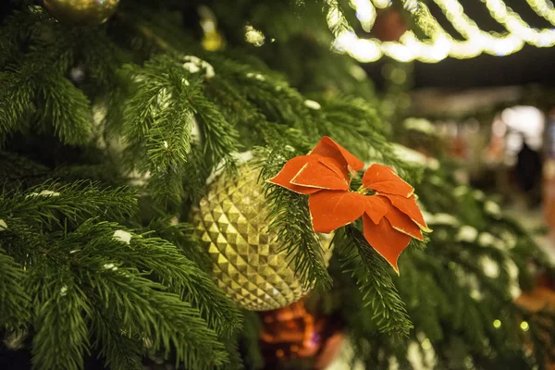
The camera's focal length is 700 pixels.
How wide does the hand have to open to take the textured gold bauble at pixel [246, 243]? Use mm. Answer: roughly 101 mm
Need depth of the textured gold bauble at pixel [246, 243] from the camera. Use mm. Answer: roughly 491 mm
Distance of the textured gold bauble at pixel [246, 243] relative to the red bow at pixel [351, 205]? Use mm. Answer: roughly 87 mm
